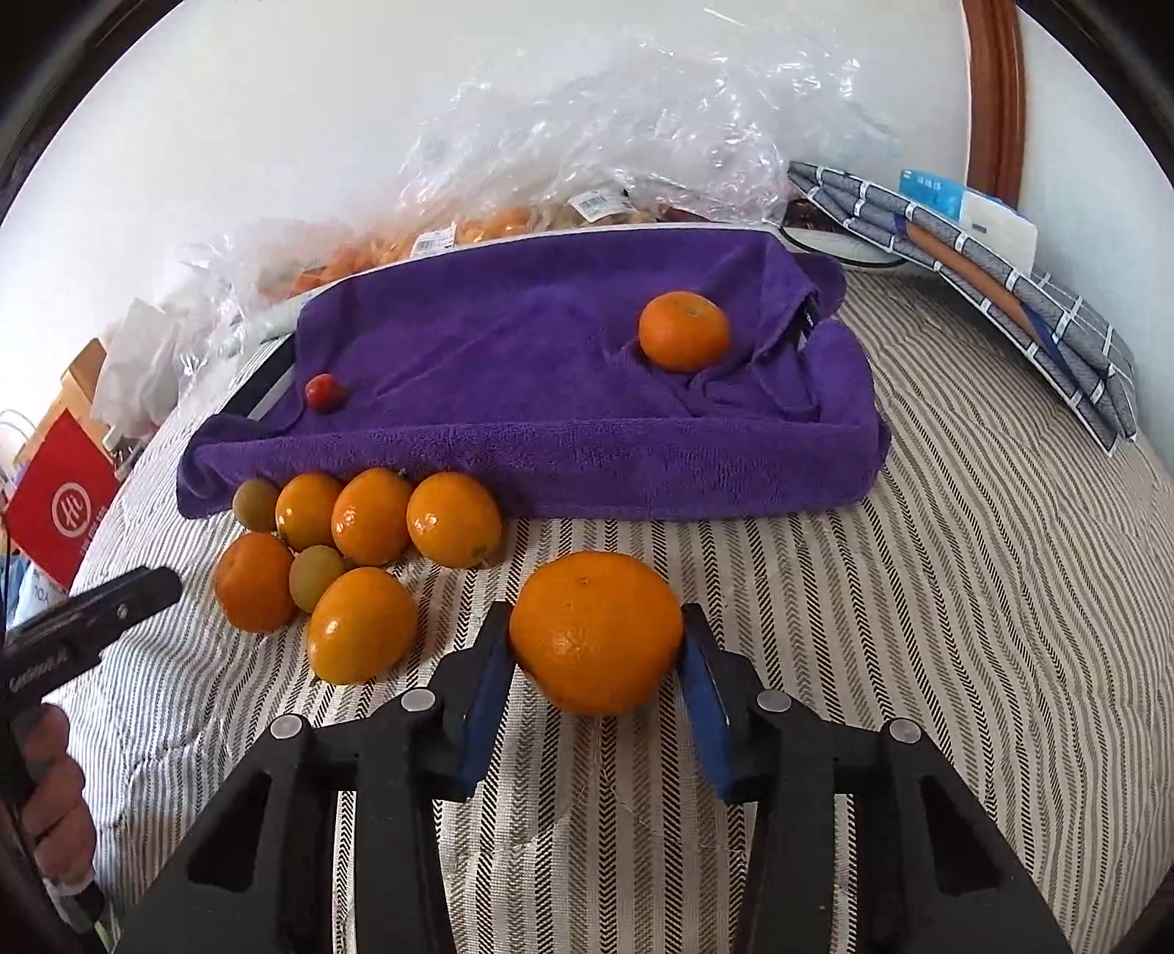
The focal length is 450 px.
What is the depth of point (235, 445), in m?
0.171
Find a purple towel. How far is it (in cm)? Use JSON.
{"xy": [558, 381], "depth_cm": 20.6}
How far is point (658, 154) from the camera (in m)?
0.295
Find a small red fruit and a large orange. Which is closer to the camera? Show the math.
Small red fruit: pixel (325, 391), depth ≈ 22.0 cm
Large orange: pixel (596, 632), depth ≈ 9.8 cm
Depths: 9.8 < 22.0
Closer: large orange
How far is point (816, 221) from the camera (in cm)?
28.8
